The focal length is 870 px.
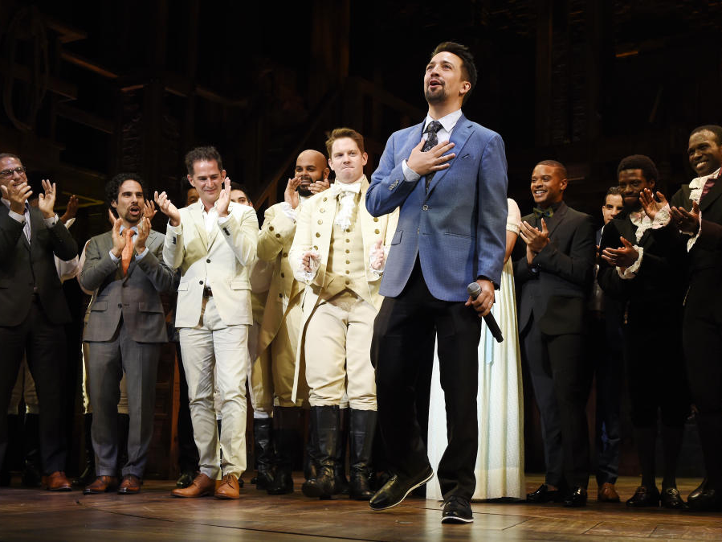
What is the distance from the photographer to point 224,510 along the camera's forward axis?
11.7 ft

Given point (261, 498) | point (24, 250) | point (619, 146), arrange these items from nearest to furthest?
point (261, 498)
point (24, 250)
point (619, 146)

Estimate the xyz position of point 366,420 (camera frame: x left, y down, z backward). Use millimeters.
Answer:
(-29, 755, -4434)

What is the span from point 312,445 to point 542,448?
415 centimetres

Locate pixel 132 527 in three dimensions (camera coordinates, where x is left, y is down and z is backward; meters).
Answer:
(0.75, 0.84, -2.89)

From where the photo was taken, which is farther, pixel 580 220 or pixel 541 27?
pixel 541 27

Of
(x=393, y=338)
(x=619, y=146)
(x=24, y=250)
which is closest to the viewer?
(x=393, y=338)

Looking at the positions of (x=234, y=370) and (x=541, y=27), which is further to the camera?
(x=541, y=27)

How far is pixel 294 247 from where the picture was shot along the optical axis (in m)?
4.58

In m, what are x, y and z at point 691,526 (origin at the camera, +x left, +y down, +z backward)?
(-1.22, 0.94, -3.22)

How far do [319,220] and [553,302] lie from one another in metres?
1.29

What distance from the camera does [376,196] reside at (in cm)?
327

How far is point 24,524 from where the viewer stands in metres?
2.99

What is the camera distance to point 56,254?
5045 millimetres

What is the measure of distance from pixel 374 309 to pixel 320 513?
1.36 m

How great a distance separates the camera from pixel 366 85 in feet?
30.7

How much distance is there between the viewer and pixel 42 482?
523cm

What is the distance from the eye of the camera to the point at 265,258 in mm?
4840

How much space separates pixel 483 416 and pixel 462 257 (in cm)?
148

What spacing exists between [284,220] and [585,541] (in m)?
2.72

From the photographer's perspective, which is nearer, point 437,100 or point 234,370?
point 437,100

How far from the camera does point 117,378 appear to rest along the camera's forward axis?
484 cm

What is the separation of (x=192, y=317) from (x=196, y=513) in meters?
1.33
